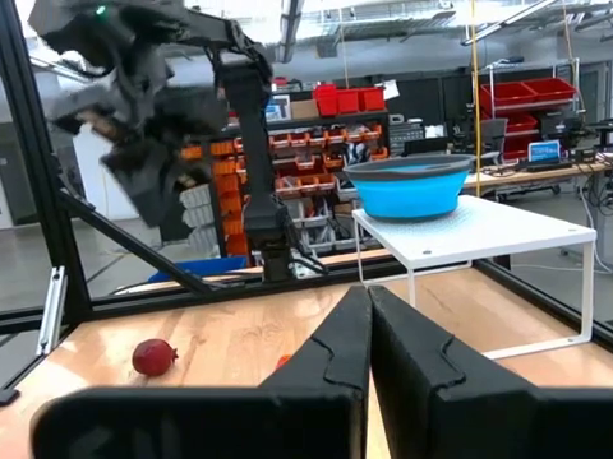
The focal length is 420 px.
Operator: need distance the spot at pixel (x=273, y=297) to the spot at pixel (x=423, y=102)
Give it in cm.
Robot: roughly 412cm
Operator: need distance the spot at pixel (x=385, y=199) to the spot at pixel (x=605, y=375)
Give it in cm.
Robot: roughly 32cm
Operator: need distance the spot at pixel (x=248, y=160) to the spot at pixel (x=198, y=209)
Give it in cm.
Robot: roughly 211cm
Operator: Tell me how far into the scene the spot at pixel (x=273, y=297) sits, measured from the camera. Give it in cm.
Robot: roughly 75cm
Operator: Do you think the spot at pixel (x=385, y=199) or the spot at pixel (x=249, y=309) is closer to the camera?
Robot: the spot at pixel (x=385, y=199)
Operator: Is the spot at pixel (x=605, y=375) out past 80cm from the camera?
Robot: no
